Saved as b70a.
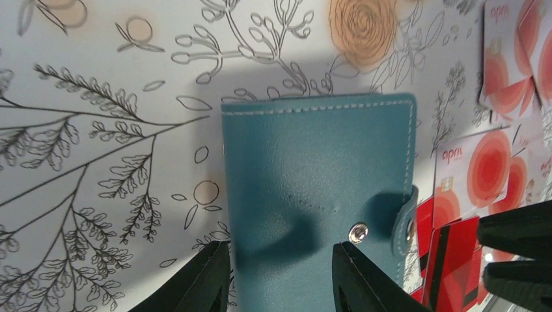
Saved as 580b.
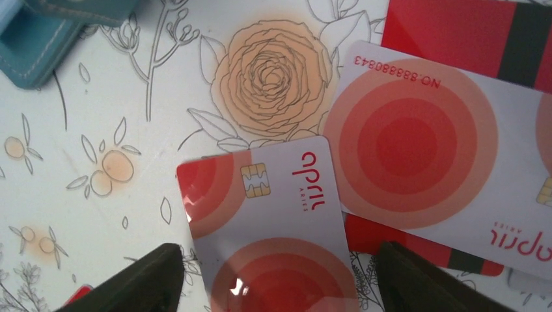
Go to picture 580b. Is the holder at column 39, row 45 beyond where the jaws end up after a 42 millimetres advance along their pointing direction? No
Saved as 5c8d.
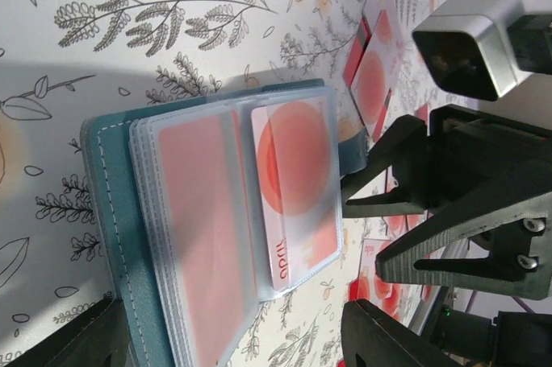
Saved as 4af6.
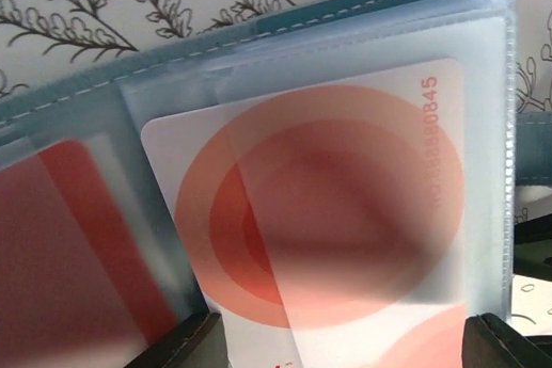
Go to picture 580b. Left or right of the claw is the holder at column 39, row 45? Left
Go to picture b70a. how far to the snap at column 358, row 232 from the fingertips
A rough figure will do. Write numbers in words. Twenty-nine millimetres
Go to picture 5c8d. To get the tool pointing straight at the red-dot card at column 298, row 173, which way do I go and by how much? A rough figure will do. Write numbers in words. Right by thirty millimetres, then up by nine millimetres
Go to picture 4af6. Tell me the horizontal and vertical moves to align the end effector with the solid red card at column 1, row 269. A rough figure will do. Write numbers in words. Left by fifty-five millimetres, then up by twenty-seven millimetres
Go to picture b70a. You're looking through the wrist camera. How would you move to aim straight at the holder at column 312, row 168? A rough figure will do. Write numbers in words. Right by nine millimetres, then up by thirty millimetres
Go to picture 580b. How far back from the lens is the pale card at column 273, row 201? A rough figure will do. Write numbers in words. Ninety-eight millimetres
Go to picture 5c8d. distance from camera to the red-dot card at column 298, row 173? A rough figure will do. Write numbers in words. One hundred sixty-seven millimetres
